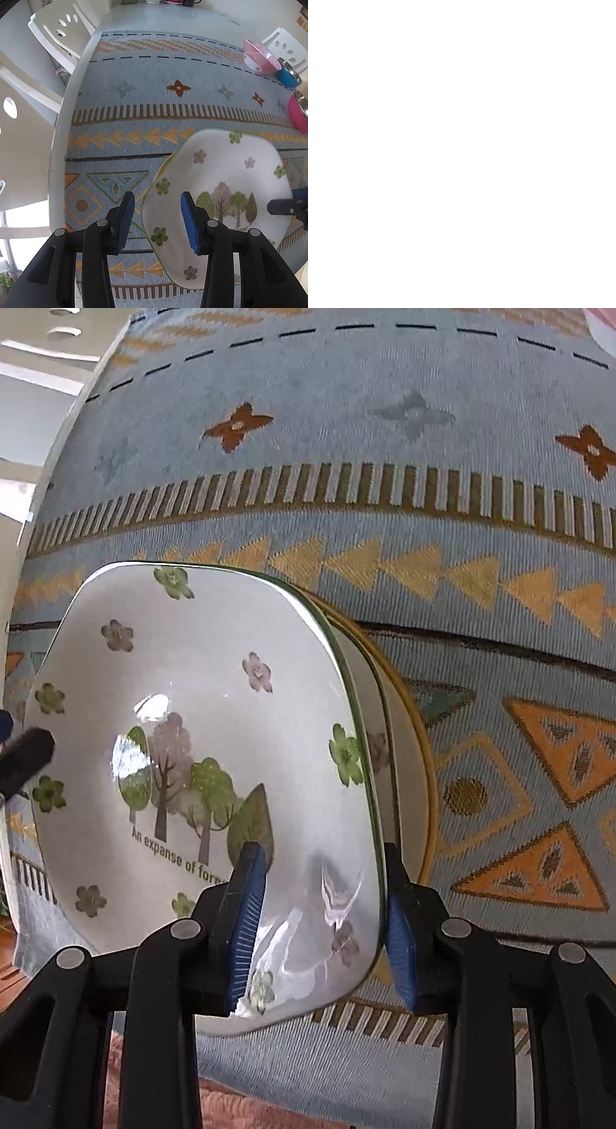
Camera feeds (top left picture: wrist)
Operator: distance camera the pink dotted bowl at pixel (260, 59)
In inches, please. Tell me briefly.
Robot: About 9.1 inches from the camera.
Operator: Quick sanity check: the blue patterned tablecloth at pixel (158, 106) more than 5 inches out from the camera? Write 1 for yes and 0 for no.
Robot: 1
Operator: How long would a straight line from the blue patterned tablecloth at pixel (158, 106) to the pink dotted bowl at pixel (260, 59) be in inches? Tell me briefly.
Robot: Around 12.0 inches, point to point.
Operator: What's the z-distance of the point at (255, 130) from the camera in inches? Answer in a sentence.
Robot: The point at (255, 130) sits about 8.8 inches away.
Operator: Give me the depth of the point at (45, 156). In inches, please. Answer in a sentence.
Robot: The depth is 10.9 inches.
